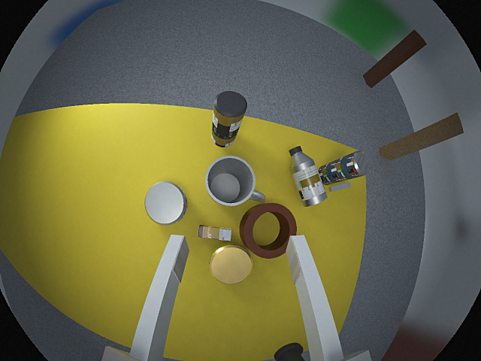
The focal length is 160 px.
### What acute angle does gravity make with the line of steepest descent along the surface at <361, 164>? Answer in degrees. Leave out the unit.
89

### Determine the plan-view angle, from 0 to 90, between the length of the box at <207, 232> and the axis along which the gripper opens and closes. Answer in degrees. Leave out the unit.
6

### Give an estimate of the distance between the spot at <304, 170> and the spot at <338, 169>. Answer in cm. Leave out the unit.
8

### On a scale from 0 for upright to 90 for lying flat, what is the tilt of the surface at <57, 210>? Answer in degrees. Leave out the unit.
90

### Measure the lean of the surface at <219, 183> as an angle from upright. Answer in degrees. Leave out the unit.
90

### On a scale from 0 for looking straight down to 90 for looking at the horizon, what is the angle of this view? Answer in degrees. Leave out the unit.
15

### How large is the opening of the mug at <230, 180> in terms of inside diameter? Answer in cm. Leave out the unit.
7

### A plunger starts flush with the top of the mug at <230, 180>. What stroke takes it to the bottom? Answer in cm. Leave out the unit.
9

